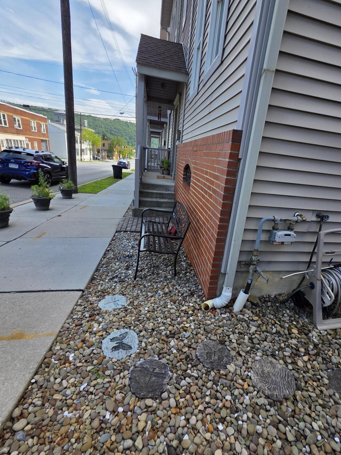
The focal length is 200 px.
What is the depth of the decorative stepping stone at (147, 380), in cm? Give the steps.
Endpoints: (128, 377), (170, 377)
True span ≈ 27.0 cm
Span in pixels = 170 - 128 = 42 px
Distance from the camera = focal length · true span / span in pixels = 200 · 27.0 / 42 = 128.6 cm
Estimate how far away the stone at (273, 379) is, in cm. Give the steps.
Endpoints: (251, 378), (294, 379)
True span ≈ 29.6 cm
Span in pixels = √((294 - 251)² + (379 - 378)²) = 43 px
Distance from the camera = focal length · true span / span in pixels = 200 · 29.6 / 43 = 137.7 cm
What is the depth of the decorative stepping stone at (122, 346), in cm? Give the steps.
Endpoints: (102, 343), (138, 343)
True span ≈ 27.1 cm
Span in pixels = 138 - 102 = 36 px
Distance from the camera = focal length · true span / span in pixels = 200 · 27.1 / 36 = 150.6 cm
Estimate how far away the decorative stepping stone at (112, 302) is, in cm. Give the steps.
Endpoints: (98, 304), (126, 301)
True span ≈ 27.9 cm
Span in pixels = √((126 - 98)² + (304 - 301)²) = 28 px
Distance from the camera = focal length · true span / span in pixels = 200 · 27.9 / 28 = 199.3 cm
